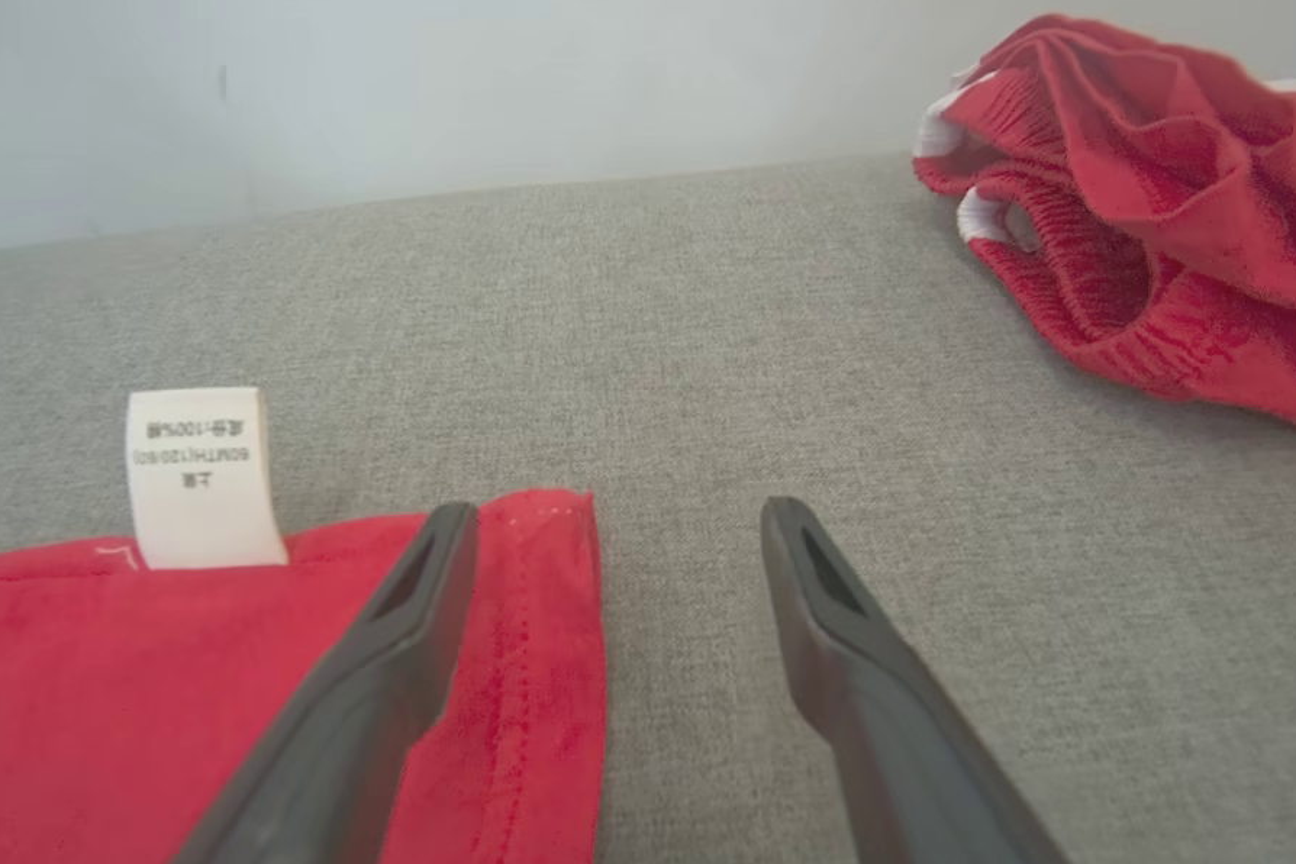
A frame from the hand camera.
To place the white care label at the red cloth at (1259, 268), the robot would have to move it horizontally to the right in the image.
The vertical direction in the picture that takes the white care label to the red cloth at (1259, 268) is up.
